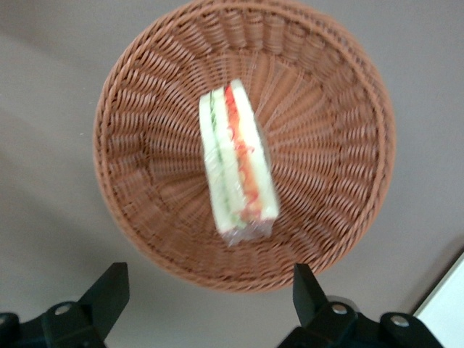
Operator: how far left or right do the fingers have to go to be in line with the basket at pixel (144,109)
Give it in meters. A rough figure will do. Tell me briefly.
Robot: For the basket: 0.08 meters left.
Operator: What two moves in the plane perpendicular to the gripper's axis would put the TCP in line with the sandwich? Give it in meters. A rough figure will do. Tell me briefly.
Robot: Just 0.02 meters right and 0.05 meters up.
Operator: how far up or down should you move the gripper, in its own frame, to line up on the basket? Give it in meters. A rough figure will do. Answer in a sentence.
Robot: Offset is 0.10 meters up.
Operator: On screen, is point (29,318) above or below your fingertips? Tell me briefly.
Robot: Point (29,318) appears below the fingertips in the image.
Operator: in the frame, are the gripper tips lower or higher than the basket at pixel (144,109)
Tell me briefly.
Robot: The gripper tips are lower in the frame.
